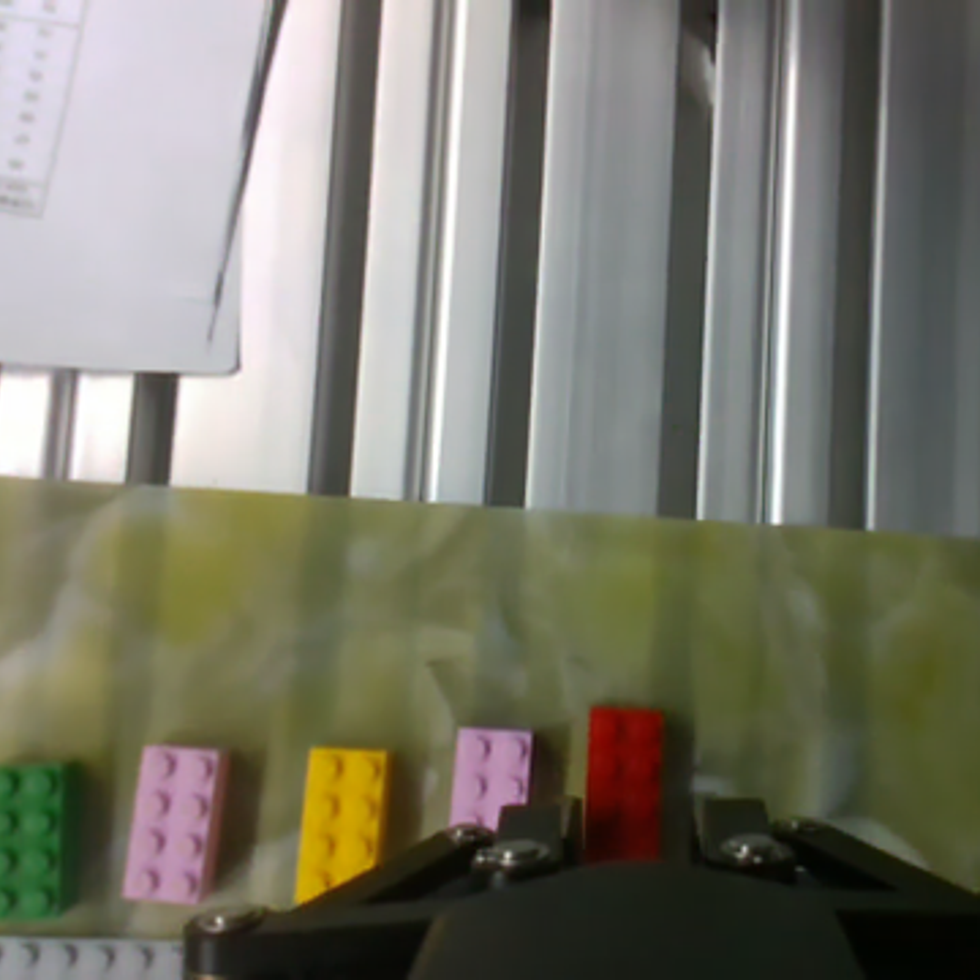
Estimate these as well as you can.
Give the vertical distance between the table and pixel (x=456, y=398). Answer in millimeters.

0 mm

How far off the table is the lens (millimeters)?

279 mm

